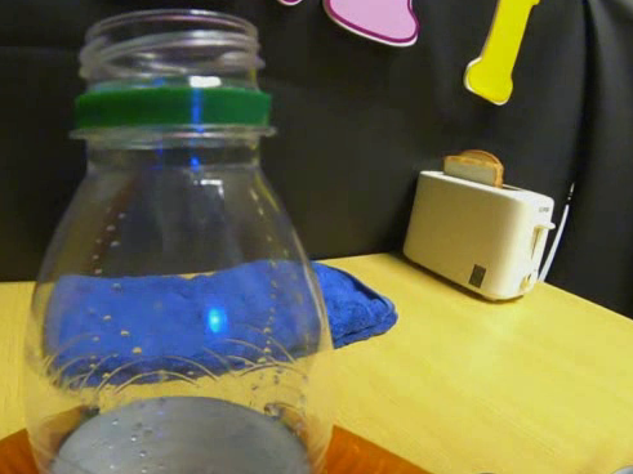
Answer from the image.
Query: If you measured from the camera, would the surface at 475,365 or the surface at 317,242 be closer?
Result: surface at 475,365
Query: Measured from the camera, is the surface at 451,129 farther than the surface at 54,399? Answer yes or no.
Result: yes
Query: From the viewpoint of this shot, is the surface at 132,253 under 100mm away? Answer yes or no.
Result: yes
